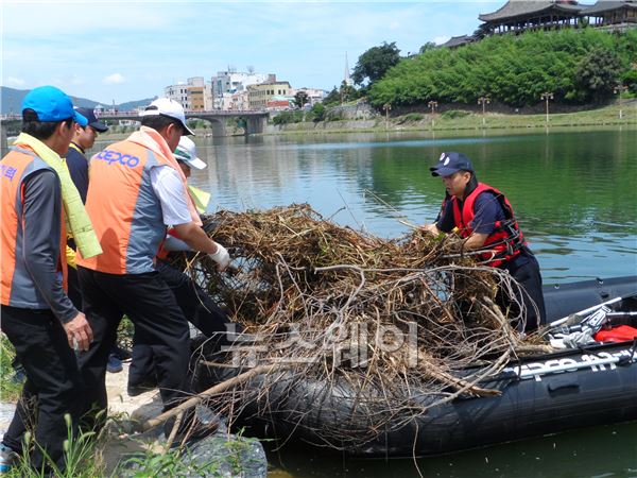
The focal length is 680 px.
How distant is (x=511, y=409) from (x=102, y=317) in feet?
9.02

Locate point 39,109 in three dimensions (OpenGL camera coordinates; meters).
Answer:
(-1.32, 0.61, -3.19)

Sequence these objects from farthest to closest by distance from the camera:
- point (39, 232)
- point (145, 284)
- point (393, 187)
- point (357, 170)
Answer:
point (357, 170) → point (393, 187) → point (145, 284) → point (39, 232)

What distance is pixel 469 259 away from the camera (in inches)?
195

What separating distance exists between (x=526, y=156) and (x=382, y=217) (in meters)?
16.6

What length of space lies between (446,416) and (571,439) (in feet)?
4.10

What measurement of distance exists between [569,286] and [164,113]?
4.43 metres

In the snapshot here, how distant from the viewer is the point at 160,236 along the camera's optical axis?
384 cm

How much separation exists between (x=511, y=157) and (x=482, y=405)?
88.0 ft

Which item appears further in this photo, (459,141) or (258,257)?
(459,141)

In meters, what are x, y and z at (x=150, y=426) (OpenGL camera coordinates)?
(-0.99, -1.10, -3.99)

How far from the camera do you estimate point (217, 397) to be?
4.41 m

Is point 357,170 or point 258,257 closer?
point 258,257

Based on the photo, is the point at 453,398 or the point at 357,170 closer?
the point at 453,398

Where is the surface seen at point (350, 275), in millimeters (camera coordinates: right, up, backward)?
(227, -257, -4742)

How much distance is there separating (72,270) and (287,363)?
1.65m

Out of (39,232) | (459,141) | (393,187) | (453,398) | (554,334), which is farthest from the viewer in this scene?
(459,141)

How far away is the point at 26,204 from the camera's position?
303 centimetres

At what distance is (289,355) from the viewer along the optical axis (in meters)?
4.42

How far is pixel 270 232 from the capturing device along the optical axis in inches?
197

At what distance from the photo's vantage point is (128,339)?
6109mm

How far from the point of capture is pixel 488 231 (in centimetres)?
499

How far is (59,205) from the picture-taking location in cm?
312
